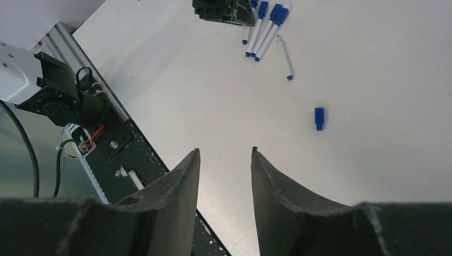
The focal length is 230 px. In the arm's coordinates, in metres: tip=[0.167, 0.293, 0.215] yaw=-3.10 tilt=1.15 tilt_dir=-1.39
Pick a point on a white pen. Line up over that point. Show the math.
White pen: pixel (289, 72)
Spot straight below the gripper: (268, 170)
Error right in the image ≈ 0.042 m
Error up in the image ≈ 0.154 m
Image right, in the arm's axes = (cos(yaw), sin(yaw)) = (cos(-3.10), sin(-3.10)) = (-0.999, -0.042)
Image up, in the arm's axes = (-sin(yaw), cos(yaw)) = (0.042, -0.999)
Move = error right · image right + error up · image up = 0.042 · (-0.999, -0.042) + 0.154 · (0.042, -0.999) = (-0.035, -0.156) m
New position = tip + move = (0.167, 0.293) + (-0.035, -0.156) = (0.132, 0.137) m
Length of the move = √((-0.035)² + (-0.156)²) = 0.160 m
Lined up before moving (within 0.02 m)? 0.160 ≥ 0.02, so no
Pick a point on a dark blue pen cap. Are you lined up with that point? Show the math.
Dark blue pen cap: pixel (272, 18)
Spot straight below the gripper: (268, 170)
Error right in the image ≈ 0.020 m
Error up in the image ≈ 0.258 m
Image right, in the arm's axes = (cos(yaw), sin(yaw)) = (cos(-3.10), sin(-3.10)) = (-0.999, -0.042)
Image up, in the arm's axes = (-sin(yaw), cos(yaw)) = (0.042, -0.999)
Move = error right · image right + error up · image up = 0.020 · (-0.999, -0.042) + 0.258 · (0.042, -0.999) = (-0.009, -0.259) m
New position = tip + move = (0.167, 0.293) + (-0.009, -0.259) = (0.158, 0.034) m
Length of the move = √((-0.009)² + (-0.259)²) = 0.259 m
Lined up (within 0.02 m)? 0.259 ≥ 0.02, so no
